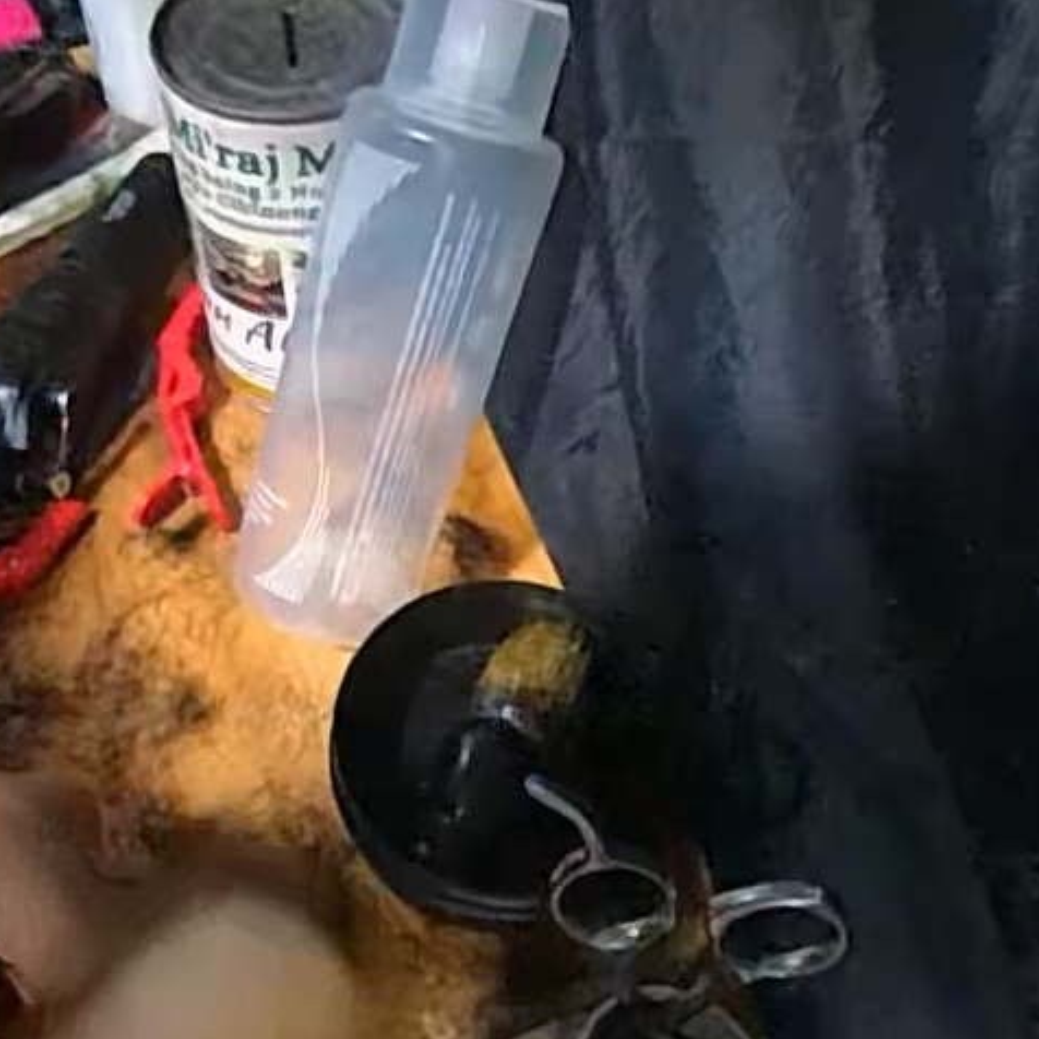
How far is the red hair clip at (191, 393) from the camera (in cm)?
46.1
